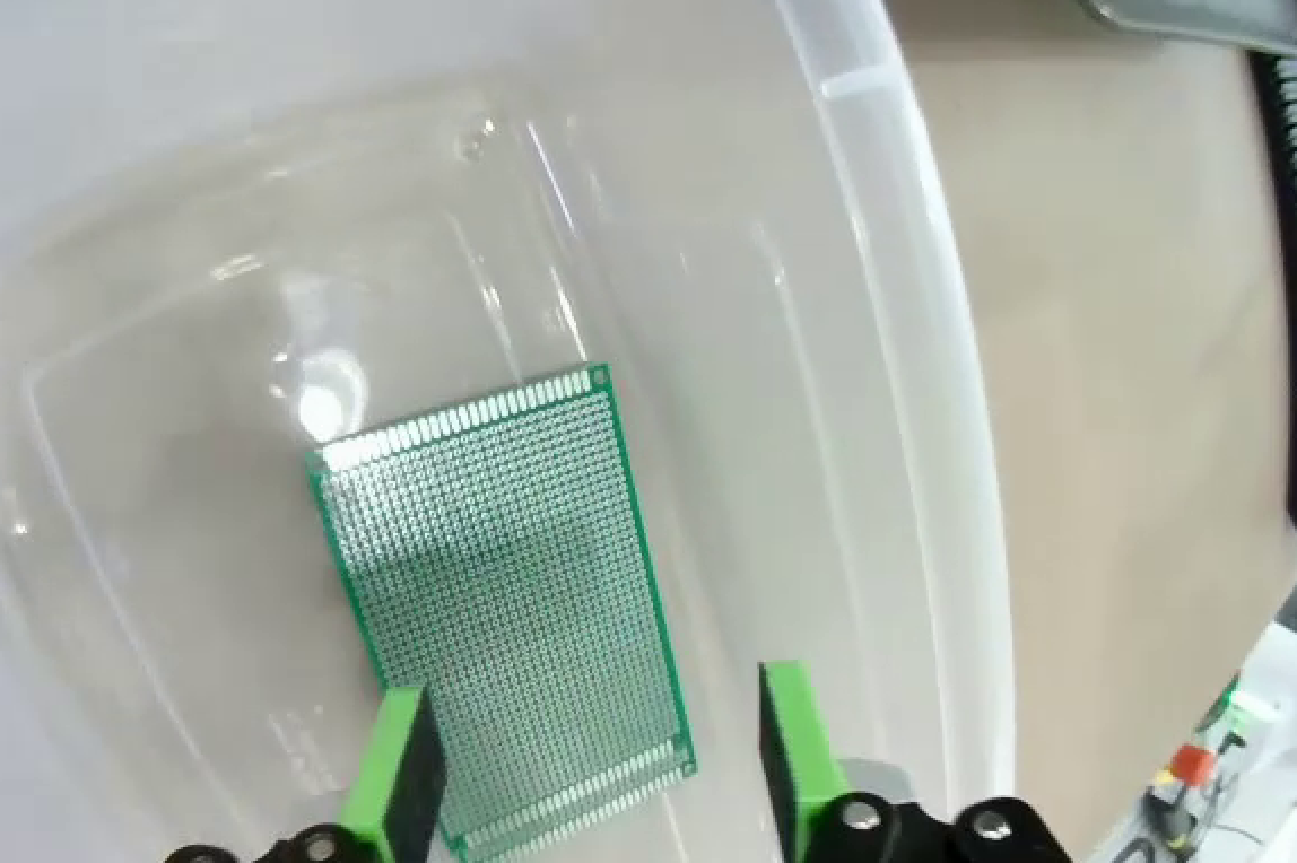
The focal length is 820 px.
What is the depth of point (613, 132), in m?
0.21
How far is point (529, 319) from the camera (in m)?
0.20
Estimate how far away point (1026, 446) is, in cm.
29.8
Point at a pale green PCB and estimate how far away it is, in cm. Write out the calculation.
Position in the image: (511, 608)
Edge pixels: (374, 668), (657, 582)
Span in the image = sqrt((657 - 374)^2 + (668 - 582)^2) = 296 px
Physical span ≈ 8.3 cm
Depth = focal length * physical span / span in the image = 820 * 8.3 / 296 = 23.0 cm
